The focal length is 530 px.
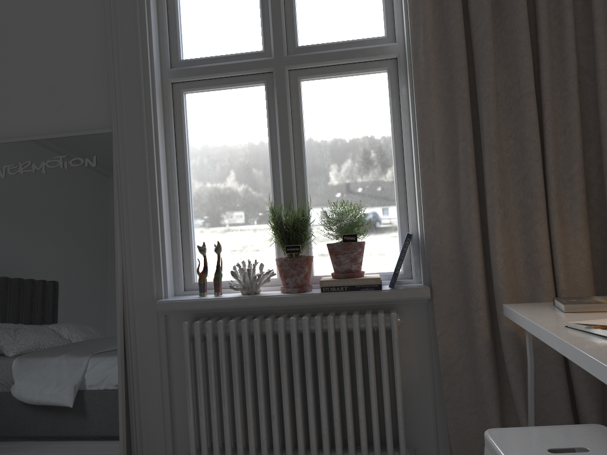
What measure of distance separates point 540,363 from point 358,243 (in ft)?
2.52

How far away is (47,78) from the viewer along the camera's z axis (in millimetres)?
2286

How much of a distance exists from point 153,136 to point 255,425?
48.9 inches

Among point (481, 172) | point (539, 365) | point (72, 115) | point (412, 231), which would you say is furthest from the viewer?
point (72, 115)

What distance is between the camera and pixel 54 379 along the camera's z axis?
2166 mm

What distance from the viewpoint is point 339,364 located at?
210cm

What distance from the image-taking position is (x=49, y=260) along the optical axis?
87.2 inches

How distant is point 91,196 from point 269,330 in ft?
3.10

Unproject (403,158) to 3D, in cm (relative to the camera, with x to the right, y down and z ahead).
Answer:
(41, -28, 216)

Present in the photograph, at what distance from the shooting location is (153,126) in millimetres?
2200

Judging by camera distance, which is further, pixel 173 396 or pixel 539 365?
pixel 173 396

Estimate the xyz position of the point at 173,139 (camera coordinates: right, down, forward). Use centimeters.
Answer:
(-56, -37, 228)

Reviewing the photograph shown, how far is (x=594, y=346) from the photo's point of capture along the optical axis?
1.09 meters

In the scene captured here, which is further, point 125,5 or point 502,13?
point 125,5

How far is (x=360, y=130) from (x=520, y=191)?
0.69 m

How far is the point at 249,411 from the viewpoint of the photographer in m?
2.01

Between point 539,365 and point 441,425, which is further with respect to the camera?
point 441,425

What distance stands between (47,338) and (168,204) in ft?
2.43

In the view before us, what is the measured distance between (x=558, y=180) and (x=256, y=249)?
120 centimetres

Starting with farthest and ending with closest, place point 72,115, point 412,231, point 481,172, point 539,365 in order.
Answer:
point 72,115 → point 412,231 → point 481,172 → point 539,365

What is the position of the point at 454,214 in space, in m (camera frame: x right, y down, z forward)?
(0.56, -0.04, 1.94)

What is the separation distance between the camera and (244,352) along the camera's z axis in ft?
6.61

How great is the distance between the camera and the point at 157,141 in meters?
2.21
